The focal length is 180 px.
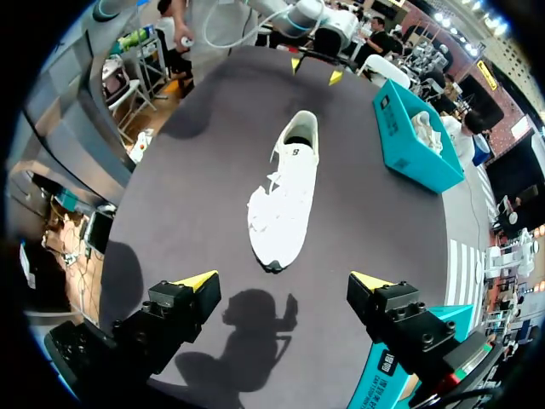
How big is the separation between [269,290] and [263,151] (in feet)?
0.971

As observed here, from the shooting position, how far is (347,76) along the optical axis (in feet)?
2.093

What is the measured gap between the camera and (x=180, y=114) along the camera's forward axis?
0.391 meters

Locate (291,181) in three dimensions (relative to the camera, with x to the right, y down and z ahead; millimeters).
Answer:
(11, -43, 278)

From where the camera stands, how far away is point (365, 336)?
0.974 feet

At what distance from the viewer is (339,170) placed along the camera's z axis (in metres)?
0.420

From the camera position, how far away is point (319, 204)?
37.8 centimetres

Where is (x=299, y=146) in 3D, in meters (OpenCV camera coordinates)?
(0.024, -0.106, 0.286)

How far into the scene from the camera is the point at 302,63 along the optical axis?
0.602 m

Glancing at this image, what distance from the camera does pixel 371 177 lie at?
0.436m

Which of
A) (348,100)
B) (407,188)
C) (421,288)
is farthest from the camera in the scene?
(348,100)

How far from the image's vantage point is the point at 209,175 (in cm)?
35.1

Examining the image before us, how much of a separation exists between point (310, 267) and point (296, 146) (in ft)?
0.732

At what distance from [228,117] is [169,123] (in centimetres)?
17.3

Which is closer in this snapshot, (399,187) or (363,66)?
(399,187)

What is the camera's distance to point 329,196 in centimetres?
39.0

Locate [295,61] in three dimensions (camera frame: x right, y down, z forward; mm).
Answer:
(25, -349, 317)

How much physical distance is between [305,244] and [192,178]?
0.891 feet

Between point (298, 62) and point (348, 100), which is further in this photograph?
point (348, 100)

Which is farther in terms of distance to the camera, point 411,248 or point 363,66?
point 363,66

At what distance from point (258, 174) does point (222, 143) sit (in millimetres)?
120

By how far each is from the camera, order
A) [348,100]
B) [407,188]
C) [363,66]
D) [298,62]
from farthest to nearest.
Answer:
[363,66], [348,100], [407,188], [298,62]

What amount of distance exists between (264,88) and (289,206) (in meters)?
0.448
